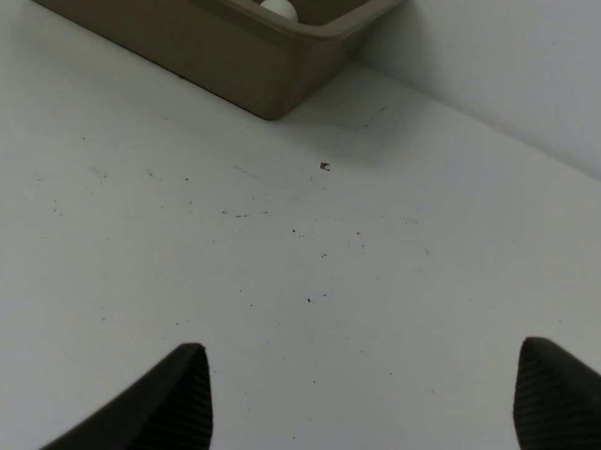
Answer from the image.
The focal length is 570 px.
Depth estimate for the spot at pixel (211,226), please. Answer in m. 0.346 m.
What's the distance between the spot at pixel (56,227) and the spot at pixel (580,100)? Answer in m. 0.462 m.
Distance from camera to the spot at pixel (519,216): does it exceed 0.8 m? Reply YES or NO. NO.
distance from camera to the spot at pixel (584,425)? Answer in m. 0.087 m.
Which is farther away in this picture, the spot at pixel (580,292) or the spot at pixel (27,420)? The spot at pixel (580,292).
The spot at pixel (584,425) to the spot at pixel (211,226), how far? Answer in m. 0.278 m.
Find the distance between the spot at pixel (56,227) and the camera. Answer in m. 0.314 m.
